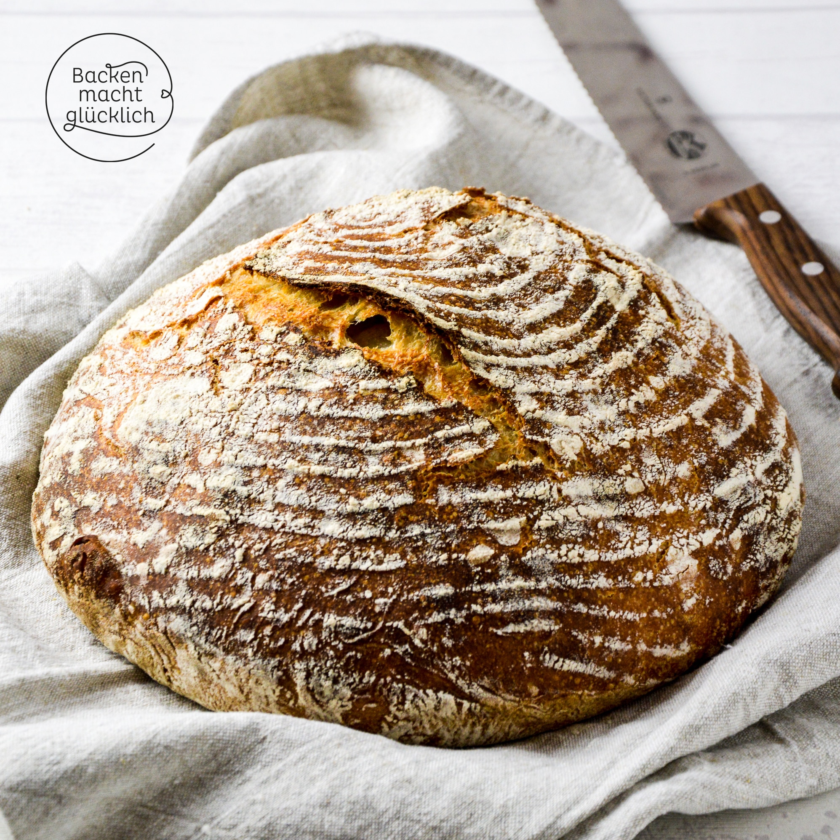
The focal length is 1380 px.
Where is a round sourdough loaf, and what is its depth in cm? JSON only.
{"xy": [420, 476], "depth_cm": 45.4}
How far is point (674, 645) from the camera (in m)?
0.46
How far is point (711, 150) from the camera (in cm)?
64.1
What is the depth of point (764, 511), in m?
0.48
